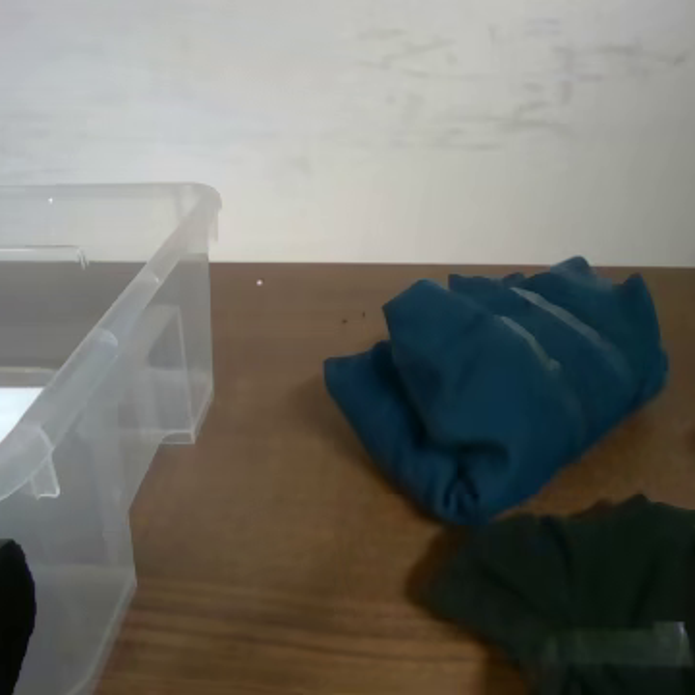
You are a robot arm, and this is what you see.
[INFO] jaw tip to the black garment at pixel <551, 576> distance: 19.5 cm
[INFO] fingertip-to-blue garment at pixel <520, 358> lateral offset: 9.2 cm right
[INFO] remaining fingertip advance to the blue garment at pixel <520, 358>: 20.4 cm
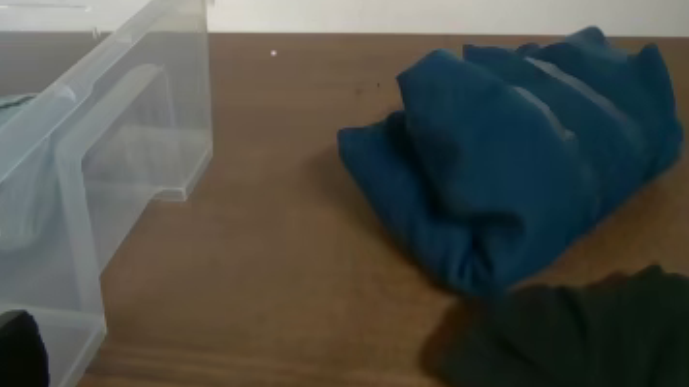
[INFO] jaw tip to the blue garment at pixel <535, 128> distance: 23.2 cm
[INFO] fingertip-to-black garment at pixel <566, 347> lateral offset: 9.1 cm right
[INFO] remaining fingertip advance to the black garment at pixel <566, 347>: 12.2 cm
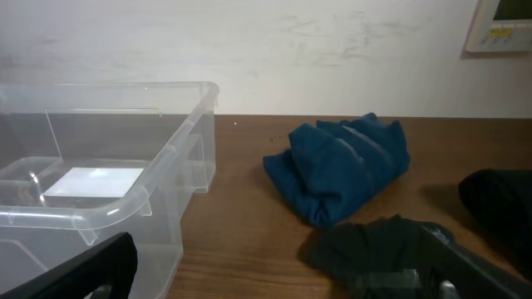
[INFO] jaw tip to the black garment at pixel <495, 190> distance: 31.0 cm
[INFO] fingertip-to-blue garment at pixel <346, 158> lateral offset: 9.3 cm right
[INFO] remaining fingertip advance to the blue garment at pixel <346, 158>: 20.4 cm
